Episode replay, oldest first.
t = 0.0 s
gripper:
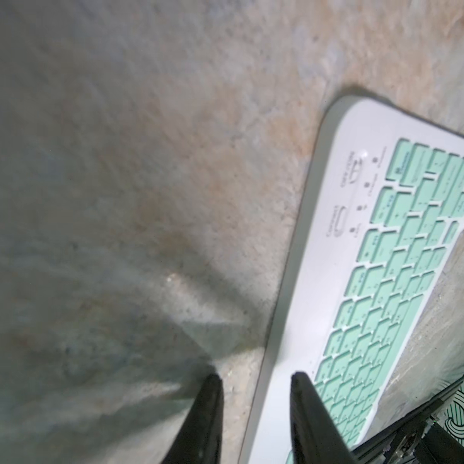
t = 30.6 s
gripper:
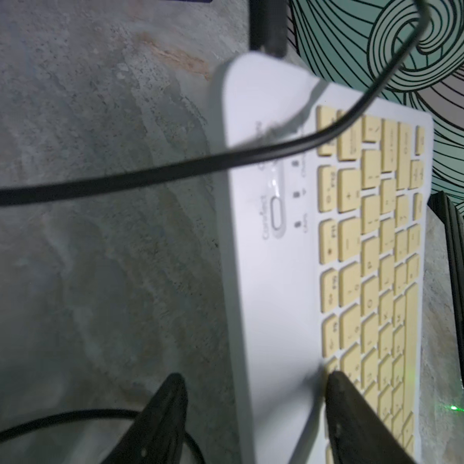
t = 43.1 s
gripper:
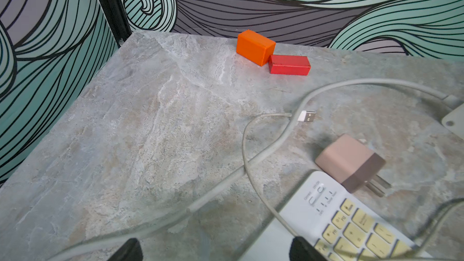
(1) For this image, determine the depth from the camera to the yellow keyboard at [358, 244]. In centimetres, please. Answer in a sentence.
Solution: The camera is separated from the yellow keyboard at [358, 244] by 14.8 centimeters.
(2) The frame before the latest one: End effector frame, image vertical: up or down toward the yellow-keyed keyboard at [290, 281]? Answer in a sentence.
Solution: From the wrist cam's viewpoint, getting the tool on the yellow-keyed keyboard at [290, 281] means going up.
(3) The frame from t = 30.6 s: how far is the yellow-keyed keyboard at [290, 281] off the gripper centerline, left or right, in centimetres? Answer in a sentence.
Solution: Taken left-right from the claw, the yellow-keyed keyboard at [290, 281] is located 1.0 centimeters right.
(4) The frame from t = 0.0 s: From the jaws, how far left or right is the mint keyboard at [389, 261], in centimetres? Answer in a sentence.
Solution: With respect to the gripper tips, the lateral displacement of the mint keyboard at [389, 261] is 6.6 centimeters right.
